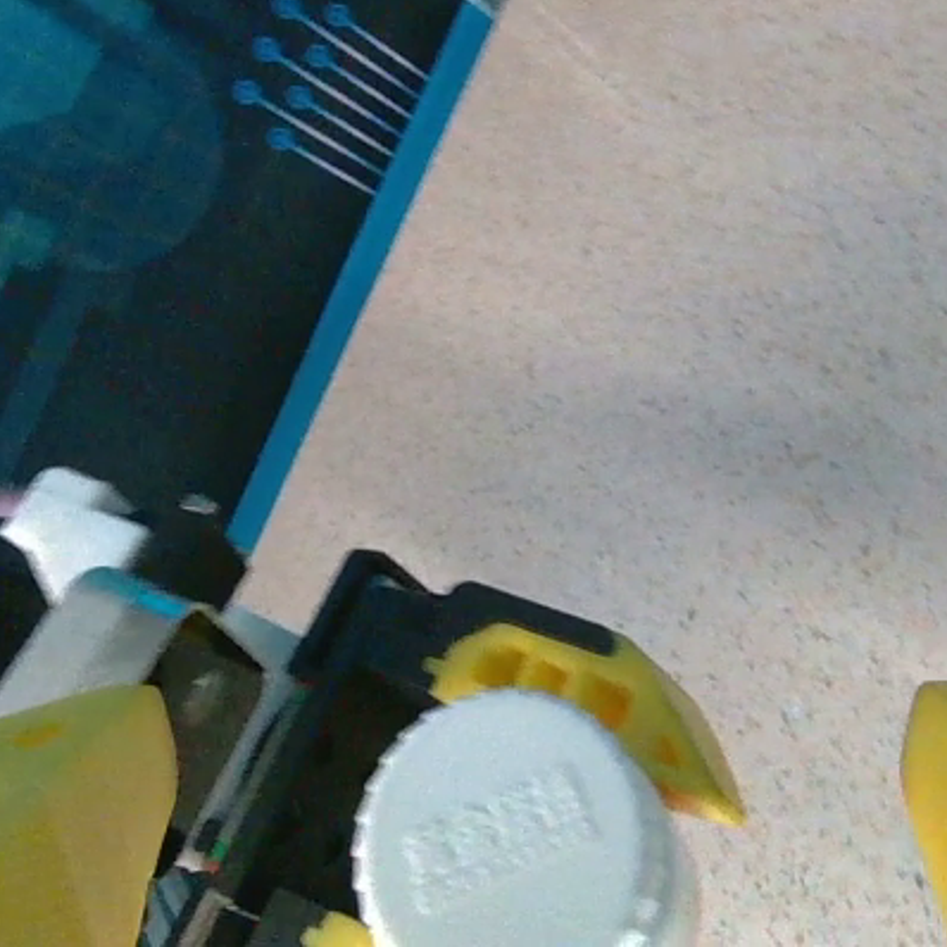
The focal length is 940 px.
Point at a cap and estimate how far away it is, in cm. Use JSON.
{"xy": [519, 843], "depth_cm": 12.3}
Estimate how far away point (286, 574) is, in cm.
67.2
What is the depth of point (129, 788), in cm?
8.4
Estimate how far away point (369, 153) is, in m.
0.787
